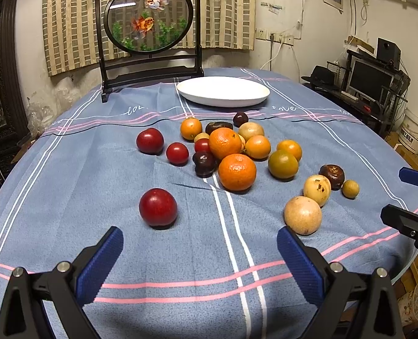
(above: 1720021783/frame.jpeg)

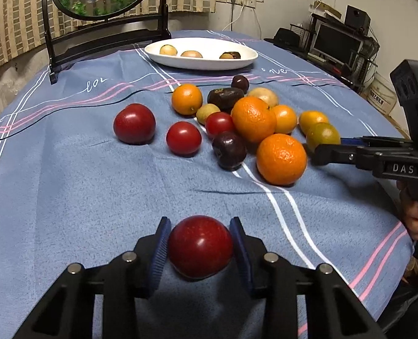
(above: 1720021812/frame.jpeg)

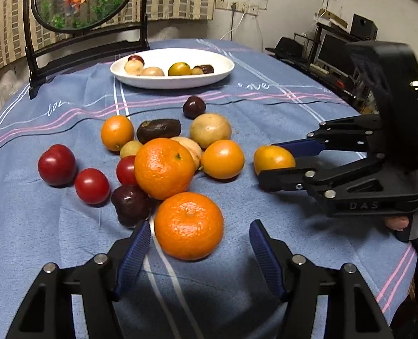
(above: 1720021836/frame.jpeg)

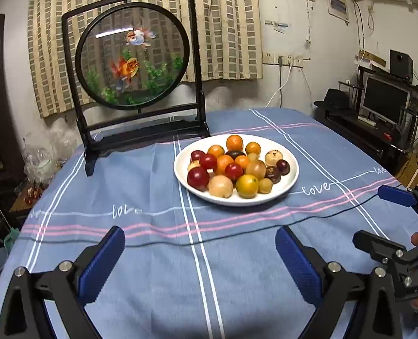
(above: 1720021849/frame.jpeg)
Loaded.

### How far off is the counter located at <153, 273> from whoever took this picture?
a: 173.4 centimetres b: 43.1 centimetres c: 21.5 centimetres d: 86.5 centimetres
c

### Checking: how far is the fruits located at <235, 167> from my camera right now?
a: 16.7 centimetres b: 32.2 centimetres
b

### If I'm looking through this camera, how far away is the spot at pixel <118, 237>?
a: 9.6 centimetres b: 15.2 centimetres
a

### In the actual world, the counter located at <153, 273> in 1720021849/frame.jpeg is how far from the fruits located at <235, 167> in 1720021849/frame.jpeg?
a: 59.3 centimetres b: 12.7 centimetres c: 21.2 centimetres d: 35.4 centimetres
c

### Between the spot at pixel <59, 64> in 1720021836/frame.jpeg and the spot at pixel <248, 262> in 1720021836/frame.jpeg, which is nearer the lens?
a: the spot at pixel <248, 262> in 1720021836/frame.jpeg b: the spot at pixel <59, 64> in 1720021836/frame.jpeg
a

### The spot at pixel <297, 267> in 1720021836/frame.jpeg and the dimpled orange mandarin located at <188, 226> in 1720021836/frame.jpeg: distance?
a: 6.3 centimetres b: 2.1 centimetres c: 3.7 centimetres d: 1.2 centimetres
a

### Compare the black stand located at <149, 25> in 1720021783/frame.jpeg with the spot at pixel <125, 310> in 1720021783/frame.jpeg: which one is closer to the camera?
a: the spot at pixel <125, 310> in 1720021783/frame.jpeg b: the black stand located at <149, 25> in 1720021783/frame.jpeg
a

